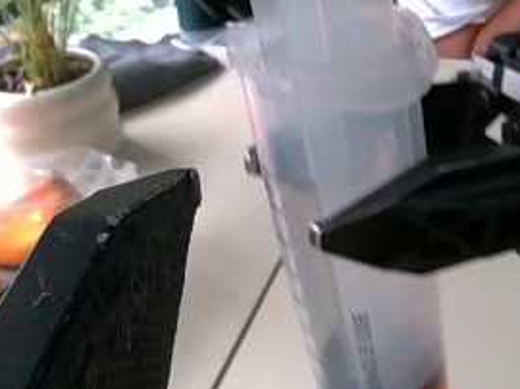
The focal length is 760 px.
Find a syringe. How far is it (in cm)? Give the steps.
Pixel: (334, 62)
Edge pixels: (256, 148), (419, 105)
Size in the image = √((419 − 256)² + (148 − 105)²) = 169 px
True size ≈ 4.0 cm
Depth = focal length × true size / size in the image = 760 × 4.0 / 169 = 18.0 cm
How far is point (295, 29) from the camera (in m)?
0.164
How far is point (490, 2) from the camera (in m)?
0.899
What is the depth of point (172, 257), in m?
0.093
